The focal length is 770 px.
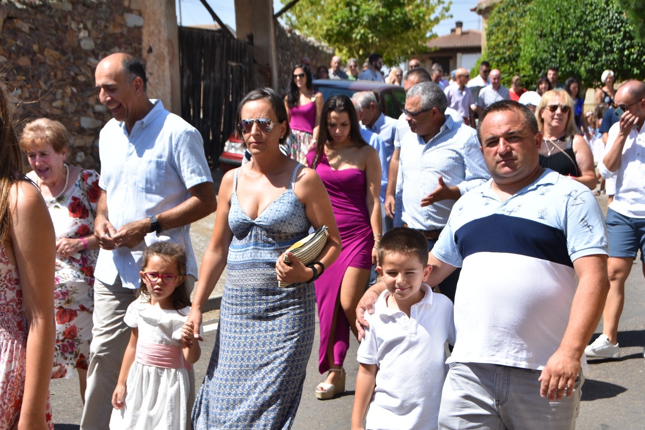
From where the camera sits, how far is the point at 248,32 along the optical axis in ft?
50.6

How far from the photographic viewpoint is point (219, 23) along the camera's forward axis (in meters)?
14.7

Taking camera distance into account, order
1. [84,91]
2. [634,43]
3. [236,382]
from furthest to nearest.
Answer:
[634,43] → [84,91] → [236,382]

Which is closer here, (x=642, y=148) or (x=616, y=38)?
(x=642, y=148)

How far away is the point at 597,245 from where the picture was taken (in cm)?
270

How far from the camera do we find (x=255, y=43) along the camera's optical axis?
15.4 m

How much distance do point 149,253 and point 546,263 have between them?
6.85 ft

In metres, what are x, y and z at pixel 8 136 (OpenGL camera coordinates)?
(-1.03, 0.26, -2.53)

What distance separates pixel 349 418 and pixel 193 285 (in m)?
1.48

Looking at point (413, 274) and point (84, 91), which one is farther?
point (84, 91)

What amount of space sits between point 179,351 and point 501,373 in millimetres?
1785

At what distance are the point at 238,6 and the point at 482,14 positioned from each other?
2864 centimetres

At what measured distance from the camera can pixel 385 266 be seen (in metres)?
3.43

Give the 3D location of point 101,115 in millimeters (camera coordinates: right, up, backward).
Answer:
(-3112, 1398, -10819)

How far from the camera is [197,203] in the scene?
13.8ft

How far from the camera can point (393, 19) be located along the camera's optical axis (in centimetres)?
3746

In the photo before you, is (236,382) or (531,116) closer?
(531,116)

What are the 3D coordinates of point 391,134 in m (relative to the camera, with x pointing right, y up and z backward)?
(0.77, 0.91, -8.66)

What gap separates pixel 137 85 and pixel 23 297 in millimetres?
2030

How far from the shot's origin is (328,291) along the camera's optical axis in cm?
550

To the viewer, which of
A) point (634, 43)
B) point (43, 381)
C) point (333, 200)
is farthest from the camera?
point (634, 43)

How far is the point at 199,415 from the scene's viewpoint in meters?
3.73

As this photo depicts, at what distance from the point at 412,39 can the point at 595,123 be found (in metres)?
26.0
